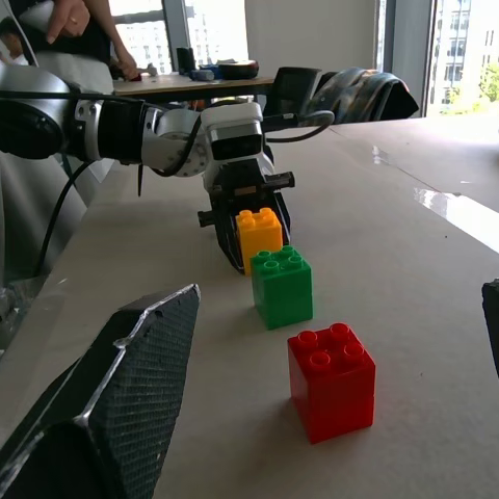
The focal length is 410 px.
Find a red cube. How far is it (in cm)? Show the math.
Pixel: (333, 379)
Endpoints: (317, 331), (348, 432)
Apparent span = √((348 - 317)² + (432 - 331)²) = 106 px
Real span ≈ 4.7 cm
Distance from the camera = focal length · real span / apparent span = 410 · 4.7 / 106 = 18.2 cm
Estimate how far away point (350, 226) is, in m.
0.385
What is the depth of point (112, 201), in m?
0.471
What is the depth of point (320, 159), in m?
0.603
